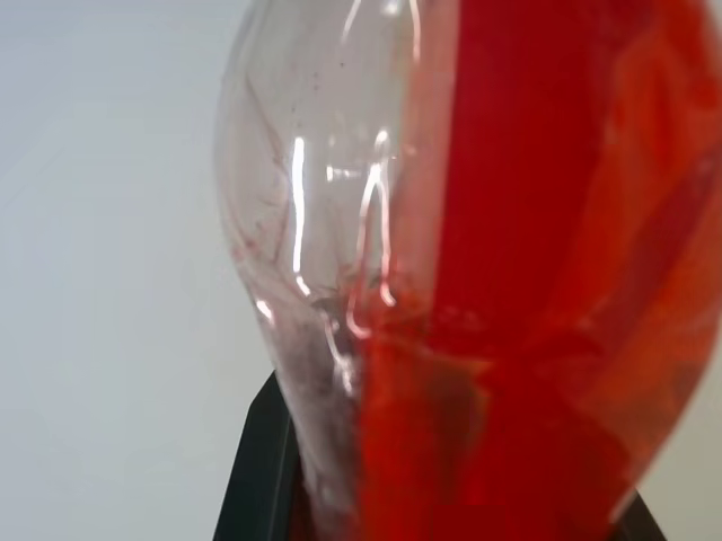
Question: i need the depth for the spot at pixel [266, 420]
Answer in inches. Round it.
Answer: That's 3 in.

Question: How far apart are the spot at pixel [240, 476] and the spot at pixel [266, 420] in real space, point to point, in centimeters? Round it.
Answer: Around 1 cm, point to point.

